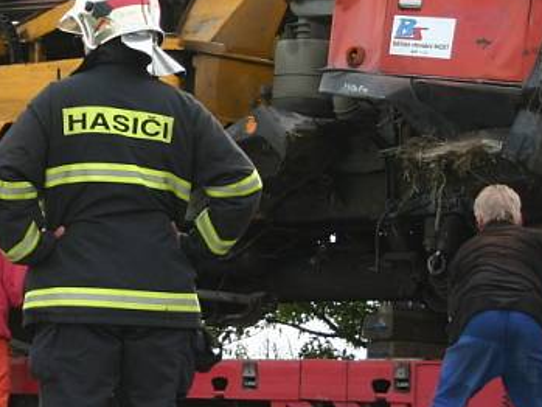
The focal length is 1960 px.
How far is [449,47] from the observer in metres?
9.08

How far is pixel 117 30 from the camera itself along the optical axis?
597cm

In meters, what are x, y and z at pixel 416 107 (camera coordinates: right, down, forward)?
(0.68, -0.45, 9.18)

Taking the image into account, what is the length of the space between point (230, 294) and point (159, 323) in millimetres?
5257

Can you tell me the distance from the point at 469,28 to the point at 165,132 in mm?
3394

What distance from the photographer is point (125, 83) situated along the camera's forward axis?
5948 mm

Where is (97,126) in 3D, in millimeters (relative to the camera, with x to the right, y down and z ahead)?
(-520, -230, 5842)

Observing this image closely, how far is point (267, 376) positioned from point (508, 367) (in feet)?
6.47

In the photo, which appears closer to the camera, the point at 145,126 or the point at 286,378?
the point at 145,126

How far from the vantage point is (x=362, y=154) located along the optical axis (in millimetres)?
10189

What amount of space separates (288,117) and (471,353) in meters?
2.10

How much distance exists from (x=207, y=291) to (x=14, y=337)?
1326mm

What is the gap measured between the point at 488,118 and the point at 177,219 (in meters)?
3.22

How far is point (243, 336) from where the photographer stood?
12410 millimetres

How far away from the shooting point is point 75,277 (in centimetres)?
575

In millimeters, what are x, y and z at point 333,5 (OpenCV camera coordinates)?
(314, -1000, 9892)

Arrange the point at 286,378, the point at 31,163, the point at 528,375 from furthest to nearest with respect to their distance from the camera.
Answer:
the point at 286,378 > the point at 528,375 > the point at 31,163

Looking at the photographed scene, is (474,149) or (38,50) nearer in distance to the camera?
(474,149)

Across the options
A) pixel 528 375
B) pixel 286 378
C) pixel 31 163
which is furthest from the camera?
pixel 286 378

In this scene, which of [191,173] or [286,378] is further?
[286,378]

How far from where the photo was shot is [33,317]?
5853 mm

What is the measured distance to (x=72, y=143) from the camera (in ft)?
19.2

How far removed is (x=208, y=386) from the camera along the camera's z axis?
399 inches
